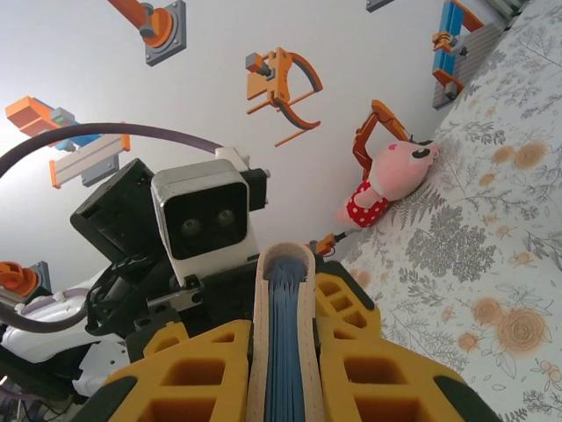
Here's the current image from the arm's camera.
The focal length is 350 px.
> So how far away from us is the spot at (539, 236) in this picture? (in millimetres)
The camera is 361 millimetres from the spot at (539, 236).
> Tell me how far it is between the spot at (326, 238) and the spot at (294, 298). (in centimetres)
Straight line: 69 centimetres.
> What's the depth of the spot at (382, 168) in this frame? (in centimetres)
Around 58 centimetres.
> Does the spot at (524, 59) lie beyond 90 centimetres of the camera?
no
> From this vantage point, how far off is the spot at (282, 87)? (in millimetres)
Roughly 667 millimetres.
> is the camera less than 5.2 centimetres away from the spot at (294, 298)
no
